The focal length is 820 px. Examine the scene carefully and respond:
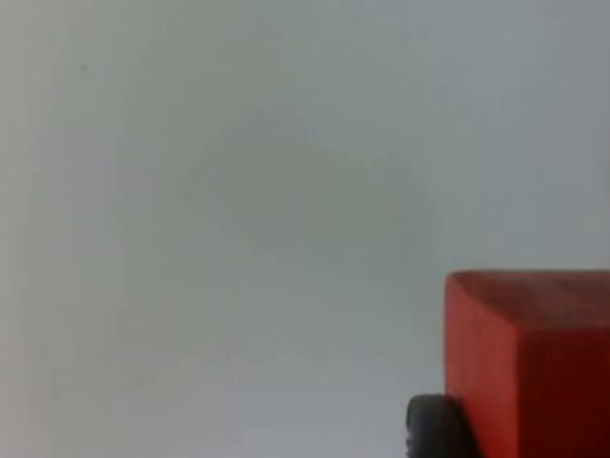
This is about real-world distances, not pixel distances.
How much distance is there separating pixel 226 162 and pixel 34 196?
0.074m

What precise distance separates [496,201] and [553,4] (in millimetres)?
70

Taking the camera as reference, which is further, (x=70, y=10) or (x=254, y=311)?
(x=70, y=10)

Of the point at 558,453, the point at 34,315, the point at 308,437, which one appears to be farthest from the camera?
the point at 34,315

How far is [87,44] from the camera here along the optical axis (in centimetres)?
31.1

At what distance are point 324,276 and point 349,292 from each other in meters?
0.010

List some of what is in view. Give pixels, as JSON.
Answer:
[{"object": "red cube", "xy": [607, 406]}]

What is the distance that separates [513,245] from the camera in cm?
27.3

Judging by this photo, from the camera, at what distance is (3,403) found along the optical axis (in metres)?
0.297

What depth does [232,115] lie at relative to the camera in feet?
0.975

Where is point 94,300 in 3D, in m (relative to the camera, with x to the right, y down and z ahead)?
(-0.076, 0.026, 0.296)

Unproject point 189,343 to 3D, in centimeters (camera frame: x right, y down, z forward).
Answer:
(-4.1, 4.0, 28.8)

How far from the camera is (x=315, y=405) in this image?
10.91 inches

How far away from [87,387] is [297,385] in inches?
2.97

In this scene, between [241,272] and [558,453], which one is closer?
[558,453]

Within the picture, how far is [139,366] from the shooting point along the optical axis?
0.290 m

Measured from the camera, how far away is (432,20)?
0.288 m

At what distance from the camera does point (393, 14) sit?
29.1cm
